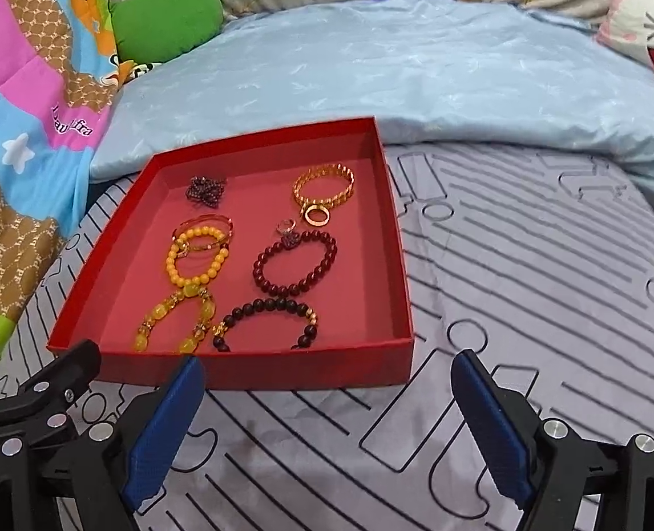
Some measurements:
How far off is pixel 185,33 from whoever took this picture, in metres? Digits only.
0.762
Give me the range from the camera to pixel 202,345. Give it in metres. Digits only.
0.228
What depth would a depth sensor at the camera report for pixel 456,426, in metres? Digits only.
0.170
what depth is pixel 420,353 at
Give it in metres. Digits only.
0.204
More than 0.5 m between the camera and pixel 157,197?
no
